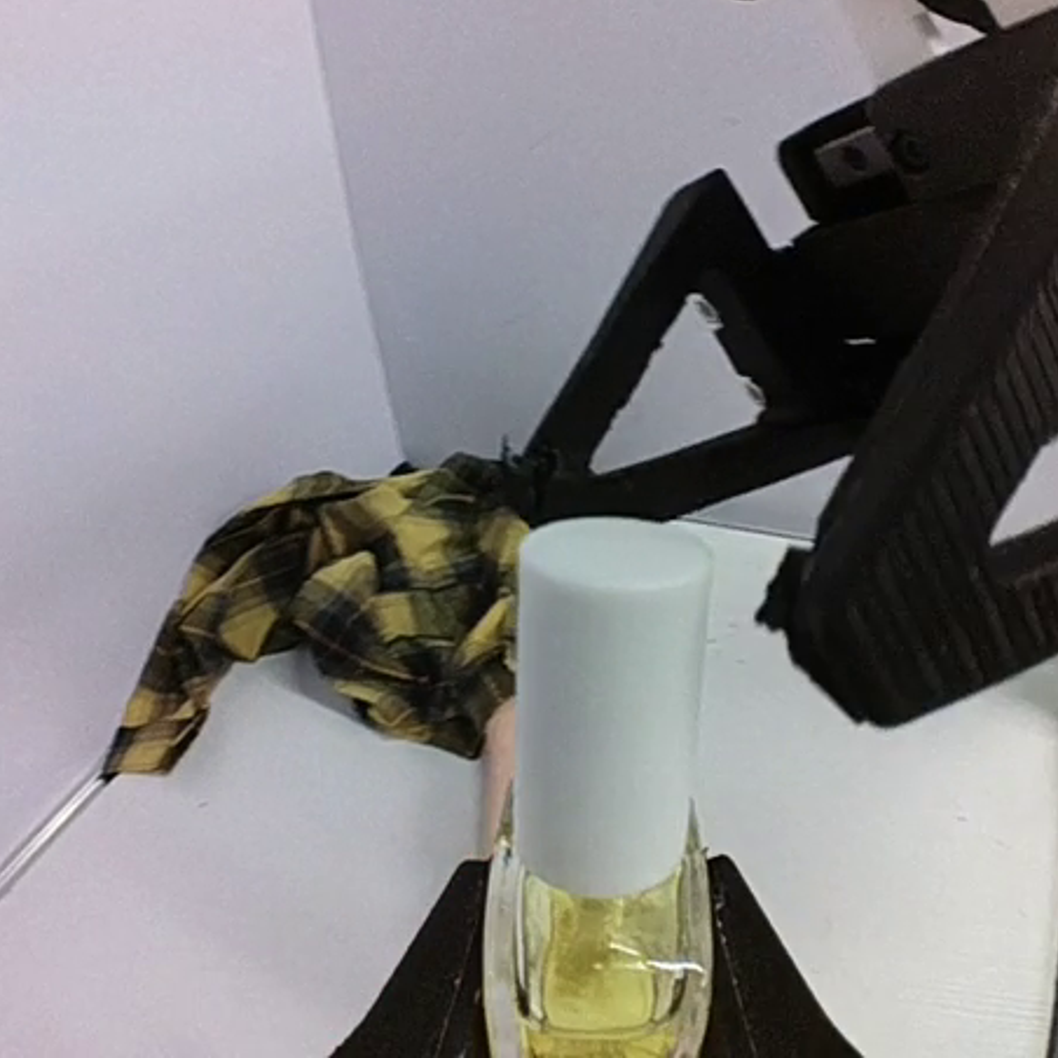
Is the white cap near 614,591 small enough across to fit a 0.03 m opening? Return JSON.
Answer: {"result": true}
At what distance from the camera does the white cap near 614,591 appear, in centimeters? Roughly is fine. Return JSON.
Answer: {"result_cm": 6}
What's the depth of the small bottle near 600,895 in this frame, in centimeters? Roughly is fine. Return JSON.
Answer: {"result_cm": 7}
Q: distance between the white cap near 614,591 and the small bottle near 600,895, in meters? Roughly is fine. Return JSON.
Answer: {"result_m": 0.03}
